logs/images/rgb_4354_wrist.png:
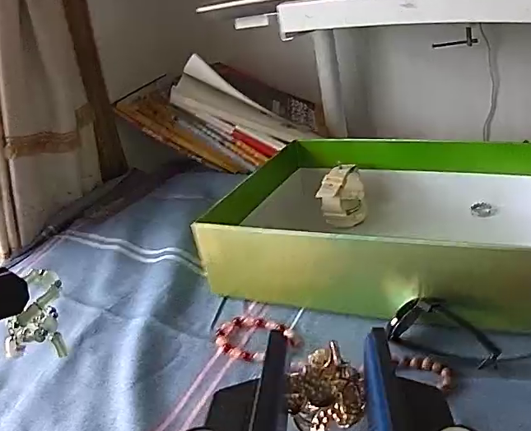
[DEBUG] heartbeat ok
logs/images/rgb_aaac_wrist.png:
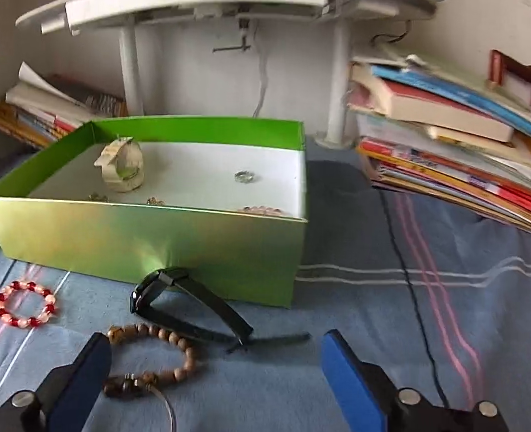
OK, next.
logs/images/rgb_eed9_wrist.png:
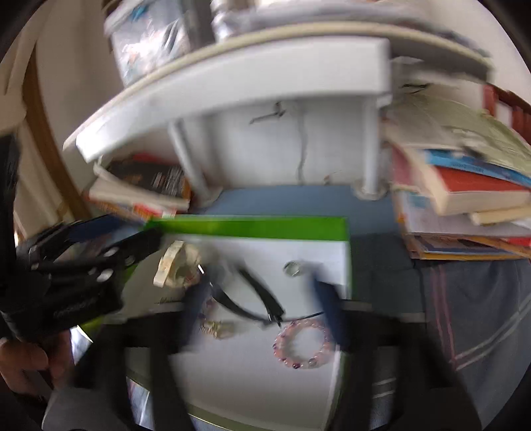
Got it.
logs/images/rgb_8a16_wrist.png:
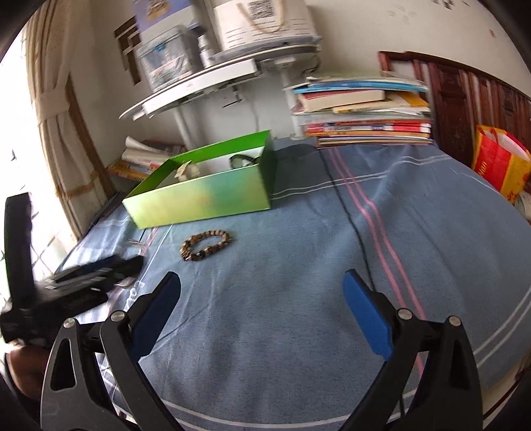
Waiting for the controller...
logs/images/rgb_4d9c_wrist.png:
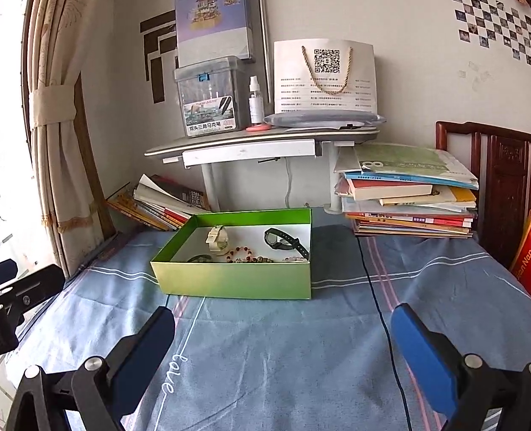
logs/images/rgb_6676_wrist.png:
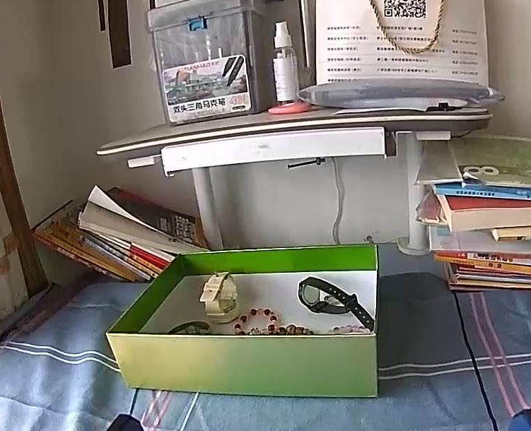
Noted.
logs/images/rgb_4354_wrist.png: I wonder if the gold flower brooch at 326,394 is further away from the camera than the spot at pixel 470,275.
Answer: No
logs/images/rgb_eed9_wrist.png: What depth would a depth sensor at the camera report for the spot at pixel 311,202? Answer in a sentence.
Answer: The estimated depth of the spot at pixel 311,202 from the camera is 37.2 cm.
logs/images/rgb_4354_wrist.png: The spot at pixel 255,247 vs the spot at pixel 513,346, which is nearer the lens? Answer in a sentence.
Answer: When the spot at pixel 255,247 and the spot at pixel 513,346 are compared by distance to the camera, the closer is the spot at pixel 513,346.
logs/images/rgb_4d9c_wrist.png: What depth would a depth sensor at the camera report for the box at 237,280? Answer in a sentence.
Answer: The box at 237,280 sits 40.4 cm from the camera.
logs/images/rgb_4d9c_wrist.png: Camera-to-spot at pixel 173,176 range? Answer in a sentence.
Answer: The spot at pixel 173,176 sits 80.7 cm from the camera.
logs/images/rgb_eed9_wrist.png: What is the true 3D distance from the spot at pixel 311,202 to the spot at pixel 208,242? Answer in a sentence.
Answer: The actual distance between the spot at pixel 311,202 and the spot at pixel 208,242 is close to 19.9 cm.
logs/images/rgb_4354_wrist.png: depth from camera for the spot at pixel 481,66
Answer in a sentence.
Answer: The spot at pixel 481,66 appears at a camera distance of 63.6 cm.
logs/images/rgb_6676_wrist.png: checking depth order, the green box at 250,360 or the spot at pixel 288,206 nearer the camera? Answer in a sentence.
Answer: Checking the green box at 250,360 against the spot at pixel 288,206, the one with less depth is the green box at 250,360.
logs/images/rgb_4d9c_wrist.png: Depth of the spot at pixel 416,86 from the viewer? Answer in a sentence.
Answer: The spot at pixel 416,86 appears at a camera distance of 59.0 cm.
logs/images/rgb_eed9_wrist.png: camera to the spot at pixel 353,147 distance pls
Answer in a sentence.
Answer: From the look of it, the spot at pixel 353,147 is 35.3 cm from the camera.
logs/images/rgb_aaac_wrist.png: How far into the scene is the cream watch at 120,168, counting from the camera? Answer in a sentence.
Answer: Along the camera's viewing axis, the cream watch at 120,168 is 30.8 cm out.
